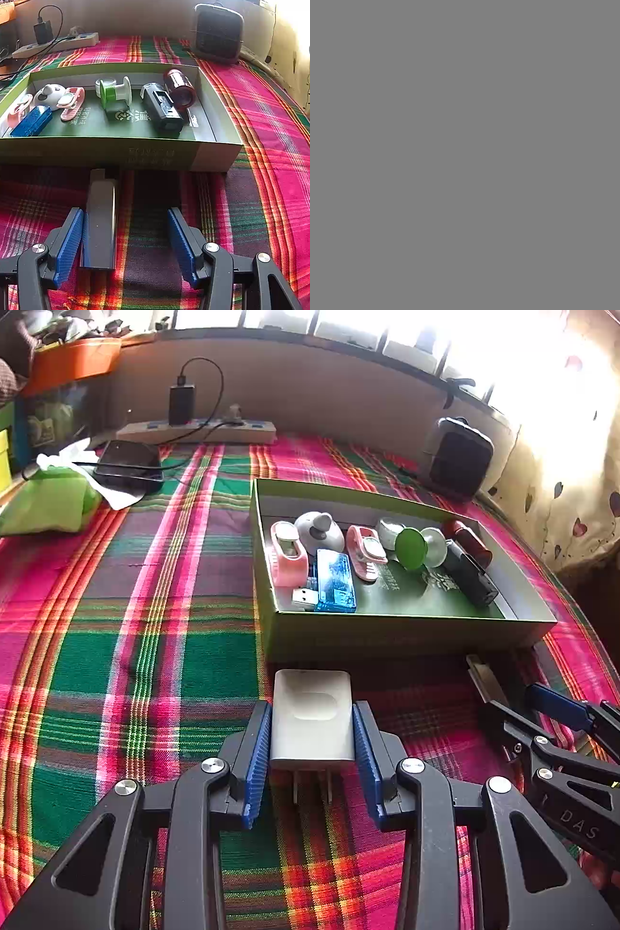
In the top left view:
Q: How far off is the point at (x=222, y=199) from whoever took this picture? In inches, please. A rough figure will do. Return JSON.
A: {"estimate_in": 6}
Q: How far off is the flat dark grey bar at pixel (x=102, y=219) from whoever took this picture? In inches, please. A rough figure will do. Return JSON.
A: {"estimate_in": 4}
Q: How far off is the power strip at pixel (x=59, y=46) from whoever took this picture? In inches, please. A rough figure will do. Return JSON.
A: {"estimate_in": 15}
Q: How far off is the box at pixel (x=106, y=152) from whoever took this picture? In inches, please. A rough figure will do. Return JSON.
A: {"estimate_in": 5}
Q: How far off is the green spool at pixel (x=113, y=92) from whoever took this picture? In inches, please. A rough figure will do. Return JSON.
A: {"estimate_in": 7}
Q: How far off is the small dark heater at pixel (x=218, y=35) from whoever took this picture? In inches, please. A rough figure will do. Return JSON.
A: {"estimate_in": 13}
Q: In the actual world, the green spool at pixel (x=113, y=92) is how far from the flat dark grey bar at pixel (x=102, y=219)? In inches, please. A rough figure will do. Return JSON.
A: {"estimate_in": 5}
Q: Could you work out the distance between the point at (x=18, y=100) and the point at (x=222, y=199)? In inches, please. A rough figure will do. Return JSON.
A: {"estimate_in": 10}
